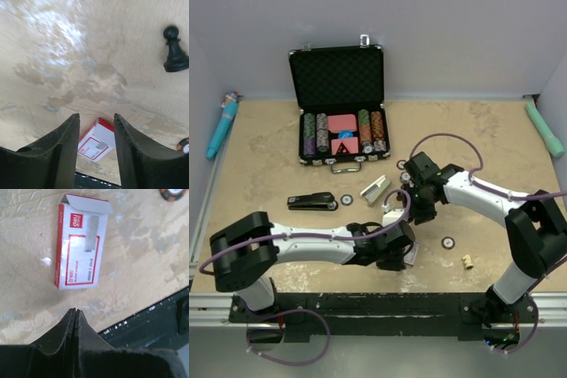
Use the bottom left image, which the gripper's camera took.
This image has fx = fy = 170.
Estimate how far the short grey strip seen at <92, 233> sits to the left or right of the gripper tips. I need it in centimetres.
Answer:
Right by 1.4 cm.
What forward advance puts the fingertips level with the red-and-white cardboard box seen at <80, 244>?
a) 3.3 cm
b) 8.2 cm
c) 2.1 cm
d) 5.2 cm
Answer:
a
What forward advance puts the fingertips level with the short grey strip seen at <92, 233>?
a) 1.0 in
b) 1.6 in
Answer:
b
